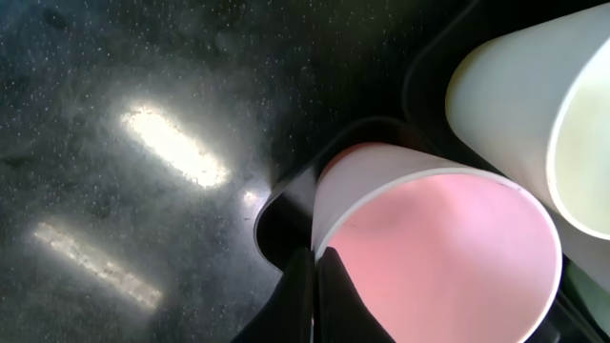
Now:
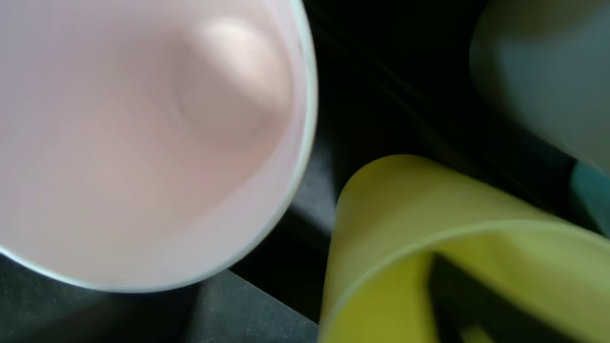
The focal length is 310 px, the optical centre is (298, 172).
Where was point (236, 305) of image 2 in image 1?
out of view
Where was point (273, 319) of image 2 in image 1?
out of view
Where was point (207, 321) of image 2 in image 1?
out of view
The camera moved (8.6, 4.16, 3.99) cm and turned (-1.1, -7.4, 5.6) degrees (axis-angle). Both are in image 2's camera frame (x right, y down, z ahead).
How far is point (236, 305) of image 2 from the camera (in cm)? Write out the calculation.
Same point in image 1: out of view, so can't triangulate
Depth: about 17.6 cm
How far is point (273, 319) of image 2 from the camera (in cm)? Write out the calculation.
Same point in image 1: out of view, so can't triangulate
Depth: about 17.9 cm
